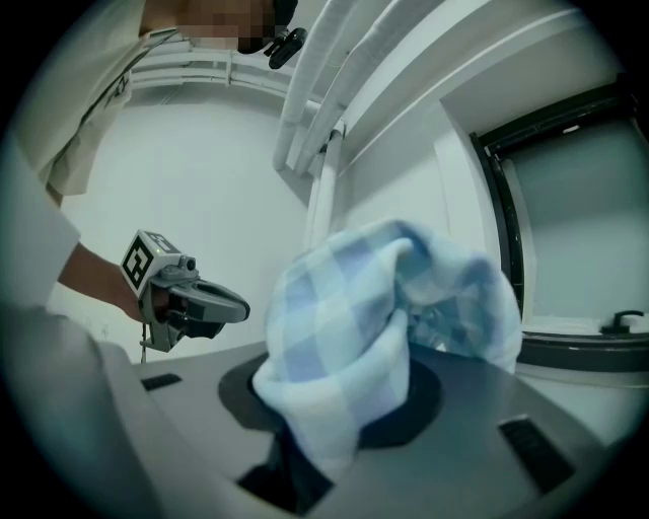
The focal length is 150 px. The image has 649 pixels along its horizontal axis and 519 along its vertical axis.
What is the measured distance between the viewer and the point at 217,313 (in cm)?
15.9

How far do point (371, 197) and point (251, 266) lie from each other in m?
0.910

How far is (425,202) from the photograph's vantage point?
0.459 meters

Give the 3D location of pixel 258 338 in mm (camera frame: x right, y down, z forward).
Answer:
(-516, 591, 998)

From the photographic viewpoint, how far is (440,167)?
0.389m

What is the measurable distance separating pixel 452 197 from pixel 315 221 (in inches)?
23.17

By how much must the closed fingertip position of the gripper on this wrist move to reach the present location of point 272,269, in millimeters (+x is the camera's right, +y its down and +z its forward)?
(-410, 30, 998)

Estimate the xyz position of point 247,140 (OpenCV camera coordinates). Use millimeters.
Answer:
(-724, -1066, 1089)

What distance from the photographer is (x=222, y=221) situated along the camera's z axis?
96.8cm

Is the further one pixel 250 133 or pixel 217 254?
pixel 250 133

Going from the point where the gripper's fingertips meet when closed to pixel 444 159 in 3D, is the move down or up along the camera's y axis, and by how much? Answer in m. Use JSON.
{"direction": "up", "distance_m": 0.371}

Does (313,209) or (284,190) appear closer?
(313,209)

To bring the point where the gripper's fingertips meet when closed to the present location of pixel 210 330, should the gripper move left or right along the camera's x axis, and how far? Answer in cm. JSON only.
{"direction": "left", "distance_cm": 17.1}

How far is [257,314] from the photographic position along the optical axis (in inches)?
40.01

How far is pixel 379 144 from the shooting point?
734 millimetres

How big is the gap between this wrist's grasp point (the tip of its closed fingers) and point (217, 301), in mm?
139

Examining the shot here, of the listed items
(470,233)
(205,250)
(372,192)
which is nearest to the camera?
(470,233)

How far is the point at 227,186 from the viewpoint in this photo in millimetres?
999

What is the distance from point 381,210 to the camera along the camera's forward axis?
66.5 cm

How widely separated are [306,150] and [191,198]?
924 mm

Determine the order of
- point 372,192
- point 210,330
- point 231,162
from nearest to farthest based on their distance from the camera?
point 210,330, point 372,192, point 231,162

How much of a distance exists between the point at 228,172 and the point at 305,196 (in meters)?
0.675

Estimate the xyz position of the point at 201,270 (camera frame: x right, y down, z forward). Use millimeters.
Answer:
(-867, 83, 872)

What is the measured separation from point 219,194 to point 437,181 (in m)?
1.325

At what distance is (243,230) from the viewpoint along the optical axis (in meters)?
1.035

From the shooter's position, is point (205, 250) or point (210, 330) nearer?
point (210, 330)

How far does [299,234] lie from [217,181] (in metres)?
0.786
